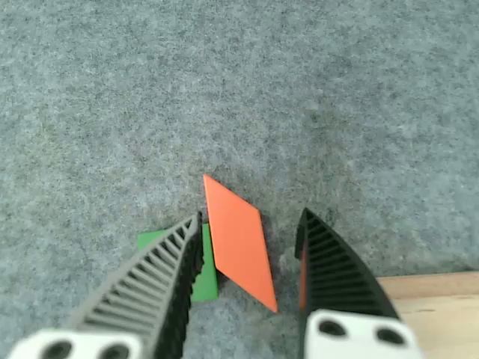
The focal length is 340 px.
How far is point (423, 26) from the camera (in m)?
0.209
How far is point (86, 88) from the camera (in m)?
0.194
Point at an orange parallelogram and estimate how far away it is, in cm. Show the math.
Pixel: (238, 241)
Endpoints: (212, 248), (264, 238)
Span in the image = √((264 - 212)² + (248 - 238)²) = 53 px
Physical span ≈ 2.5 cm
Distance = focal length × physical span / span in the image = 340 × 2.5 / 53 = 16.0 cm
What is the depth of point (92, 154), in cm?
18.4
